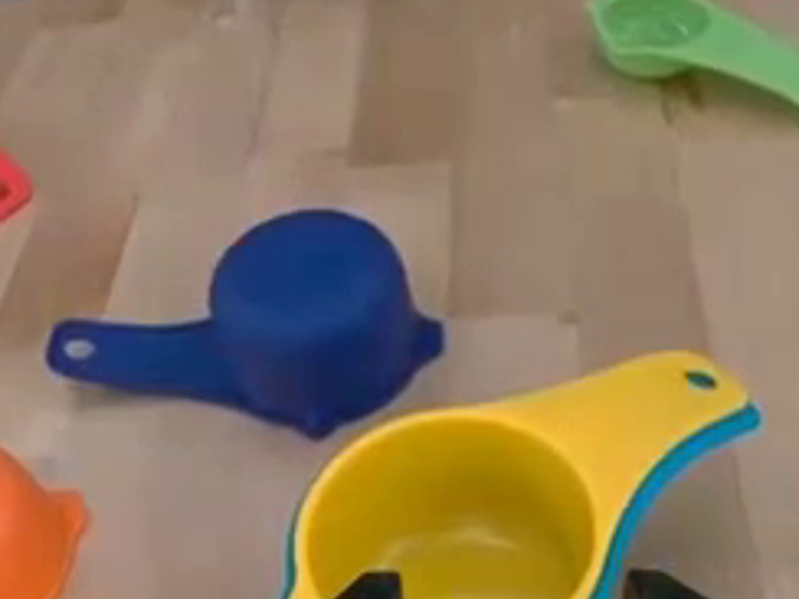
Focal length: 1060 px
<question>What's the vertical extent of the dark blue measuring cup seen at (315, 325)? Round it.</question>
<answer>around 5 cm</answer>
